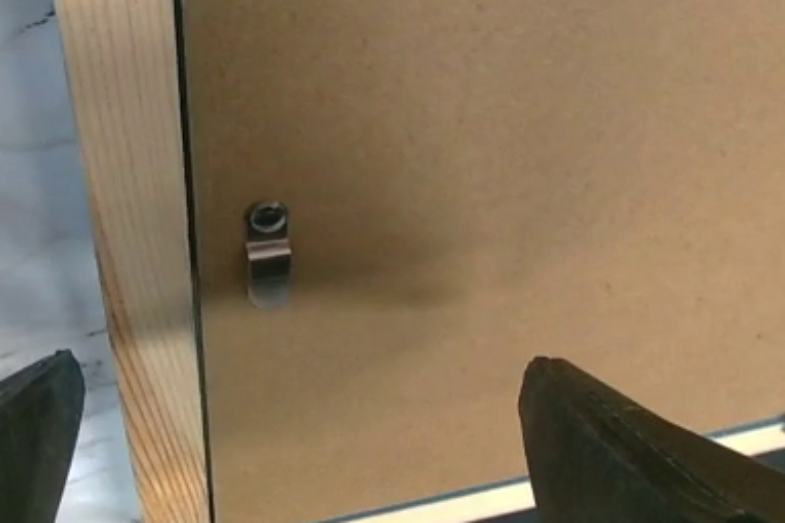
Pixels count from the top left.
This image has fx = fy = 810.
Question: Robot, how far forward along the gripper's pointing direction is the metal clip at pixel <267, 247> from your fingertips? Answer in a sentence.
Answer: The along-axis distance from the fingertips to the metal clip at pixel <267, 247> works out to 1.9 centimetres.

